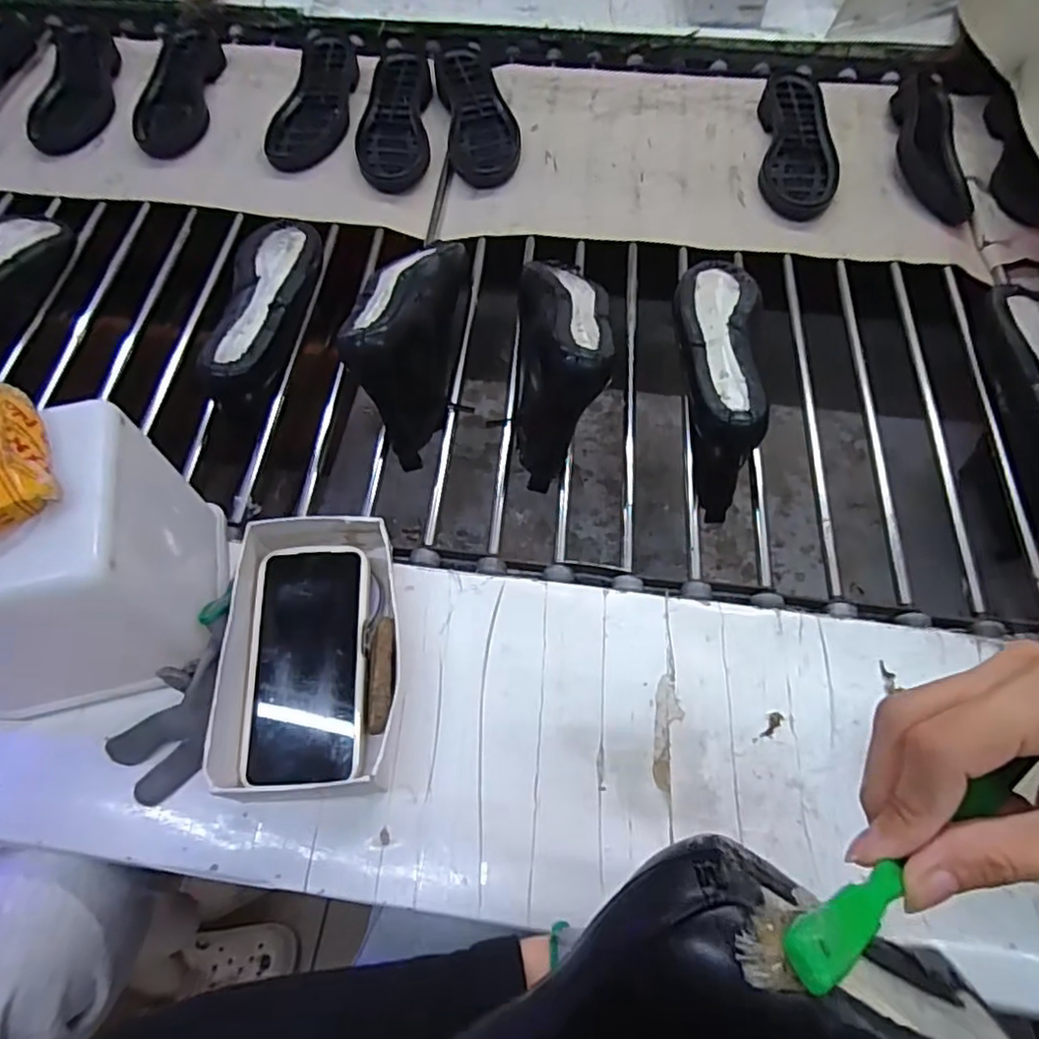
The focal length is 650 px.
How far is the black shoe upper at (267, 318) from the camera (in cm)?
67.5
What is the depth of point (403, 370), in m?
0.583
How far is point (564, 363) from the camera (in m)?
0.577
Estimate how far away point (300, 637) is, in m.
0.435
